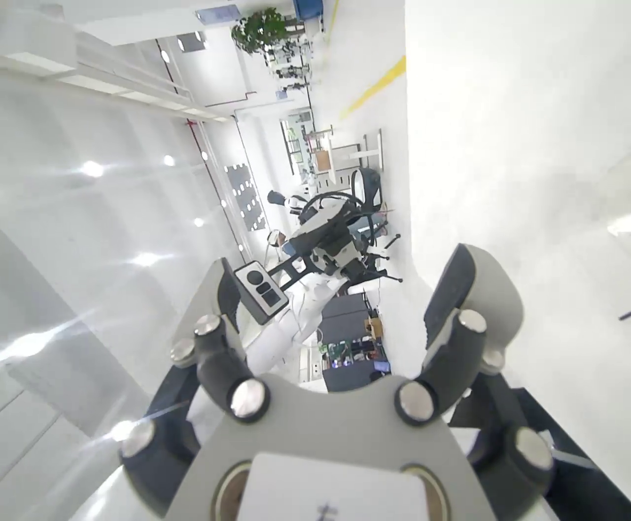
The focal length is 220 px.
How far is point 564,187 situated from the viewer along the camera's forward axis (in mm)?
200

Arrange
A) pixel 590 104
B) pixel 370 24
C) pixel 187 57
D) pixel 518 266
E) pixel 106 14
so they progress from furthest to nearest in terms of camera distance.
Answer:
1. pixel 187 57
2. pixel 106 14
3. pixel 370 24
4. pixel 518 266
5. pixel 590 104

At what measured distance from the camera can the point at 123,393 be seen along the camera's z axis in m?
3.747

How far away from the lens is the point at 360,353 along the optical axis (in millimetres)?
4602

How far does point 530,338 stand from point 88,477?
19.078 feet

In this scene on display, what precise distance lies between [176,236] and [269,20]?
479.7 centimetres

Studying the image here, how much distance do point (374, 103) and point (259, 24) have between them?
3423 millimetres

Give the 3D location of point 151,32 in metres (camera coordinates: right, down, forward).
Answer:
(-3.333, -3.828, 3.969)

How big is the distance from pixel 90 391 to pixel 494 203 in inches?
216.94

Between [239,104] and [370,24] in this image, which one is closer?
[370,24]

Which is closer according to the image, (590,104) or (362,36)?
(590,104)

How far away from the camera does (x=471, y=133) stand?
29.7cm

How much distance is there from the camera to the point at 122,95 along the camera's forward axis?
4416mm

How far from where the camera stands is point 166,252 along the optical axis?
480.7 cm

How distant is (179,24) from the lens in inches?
154.39

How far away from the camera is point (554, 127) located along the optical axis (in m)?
0.200

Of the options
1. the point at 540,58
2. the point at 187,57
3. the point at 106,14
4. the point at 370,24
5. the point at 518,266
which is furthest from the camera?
the point at 187,57

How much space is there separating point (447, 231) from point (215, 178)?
763.9cm

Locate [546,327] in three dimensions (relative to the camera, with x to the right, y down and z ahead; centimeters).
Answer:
(23.2, 9.2, 24.0)

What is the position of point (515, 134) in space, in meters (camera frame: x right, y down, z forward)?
(0.196, -0.118, 0.238)

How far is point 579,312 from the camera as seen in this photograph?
205 millimetres

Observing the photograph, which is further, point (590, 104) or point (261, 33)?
point (261, 33)

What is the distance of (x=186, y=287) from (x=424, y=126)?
6.106 m
